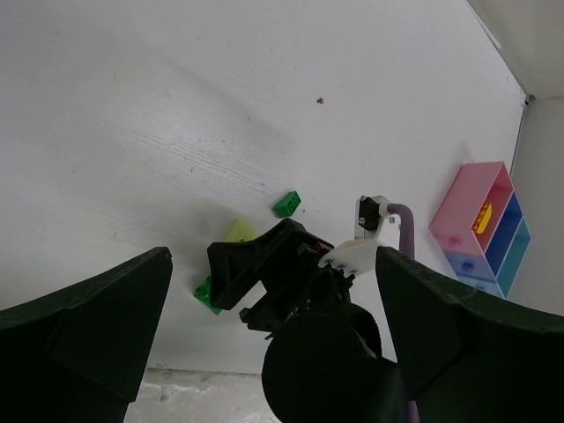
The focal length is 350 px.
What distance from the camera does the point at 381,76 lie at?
0.504 m

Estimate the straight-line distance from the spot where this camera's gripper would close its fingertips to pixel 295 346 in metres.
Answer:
0.062

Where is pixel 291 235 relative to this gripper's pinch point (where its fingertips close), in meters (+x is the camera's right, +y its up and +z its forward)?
(0.011, 0.002, 0.110)

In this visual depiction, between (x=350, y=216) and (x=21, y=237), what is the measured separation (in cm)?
37.1

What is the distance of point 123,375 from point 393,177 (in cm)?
49.8

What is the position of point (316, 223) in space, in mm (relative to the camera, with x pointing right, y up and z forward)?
(42, -9, 451)

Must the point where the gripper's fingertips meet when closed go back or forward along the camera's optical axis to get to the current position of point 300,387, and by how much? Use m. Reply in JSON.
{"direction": "forward", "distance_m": 0.020}

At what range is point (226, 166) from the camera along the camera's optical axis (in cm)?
36.8

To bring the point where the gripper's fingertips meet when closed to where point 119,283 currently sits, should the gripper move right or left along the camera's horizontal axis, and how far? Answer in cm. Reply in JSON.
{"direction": "left", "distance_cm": 4.5}

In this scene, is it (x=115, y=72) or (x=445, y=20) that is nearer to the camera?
(x=115, y=72)

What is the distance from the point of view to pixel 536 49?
732 mm

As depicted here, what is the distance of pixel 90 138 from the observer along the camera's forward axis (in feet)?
0.955

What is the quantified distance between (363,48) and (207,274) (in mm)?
371

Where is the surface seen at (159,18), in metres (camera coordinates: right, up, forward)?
(-0.116, 0.183, 0.316)

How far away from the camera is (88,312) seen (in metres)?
0.089

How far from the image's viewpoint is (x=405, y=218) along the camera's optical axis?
28.3 centimetres

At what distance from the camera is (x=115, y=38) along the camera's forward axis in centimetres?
29.6

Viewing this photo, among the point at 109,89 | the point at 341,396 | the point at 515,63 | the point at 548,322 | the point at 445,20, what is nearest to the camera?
the point at 548,322

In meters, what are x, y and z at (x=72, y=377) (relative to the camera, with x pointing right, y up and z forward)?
(-0.051, -0.039, 0.083)

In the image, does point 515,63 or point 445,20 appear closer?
point 445,20

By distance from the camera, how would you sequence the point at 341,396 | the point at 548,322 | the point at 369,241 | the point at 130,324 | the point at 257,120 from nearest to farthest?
the point at 548,322 → the point at 130,324 → the point at 341,396 → the point at 369,241 → the point at 257,120

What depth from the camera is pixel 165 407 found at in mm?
348

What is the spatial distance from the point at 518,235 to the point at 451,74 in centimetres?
37.2

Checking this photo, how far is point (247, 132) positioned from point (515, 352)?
1.148ft

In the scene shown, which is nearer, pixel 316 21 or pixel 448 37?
pixel 316 21

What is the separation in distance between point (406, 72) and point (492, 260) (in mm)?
388

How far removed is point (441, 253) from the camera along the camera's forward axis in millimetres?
645
